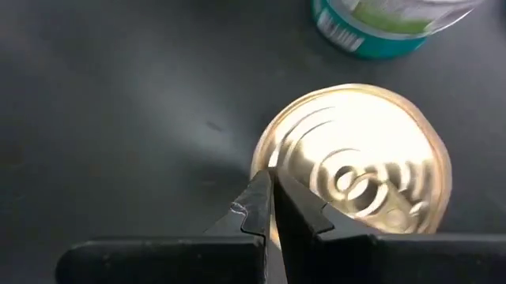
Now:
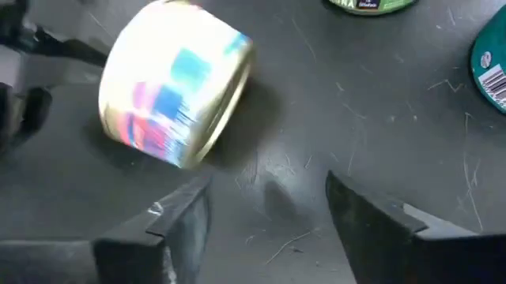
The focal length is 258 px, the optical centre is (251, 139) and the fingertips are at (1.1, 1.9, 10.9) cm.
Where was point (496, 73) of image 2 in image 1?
[326, 17]
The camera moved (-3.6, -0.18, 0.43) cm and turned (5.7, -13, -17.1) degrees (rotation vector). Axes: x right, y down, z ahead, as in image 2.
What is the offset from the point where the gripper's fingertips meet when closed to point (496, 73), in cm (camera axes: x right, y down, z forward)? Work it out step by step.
Match in image 1: (326, 17)
Lens distortion: small
Without the rotation = (326, 17) rotated by (-5.7, 13, 17.1) degrees = (423, 73)
Shift in x = 423 - 496 = -73 px
Pixels from centre = 423 - 251 = 172 px
Depth = (focal length * move right - pixels from centre * move ahead) / shift = (258 * (-3.6) - 172 * 0.43) / (-73) = (-928.8 - 73.96) / (-73) = -1002.76 / (-73) = 13.7 cm
Right of the camera = (x - centre x) * depth / focal length = (496 - 251) * 13.7 / 258 = 13.0 cm
Down from the camera = (y - centre y) * depth / focal length = (73 - 139) * 13.7 / 258 = -3.5 cm
Offset = (right, down, depth) - fingertips = (13.0, -3.5, 13.7) - (1.1, 1.9, 10.9) = (11.9, -5.4, 2.8) cm
Between the fingers? no
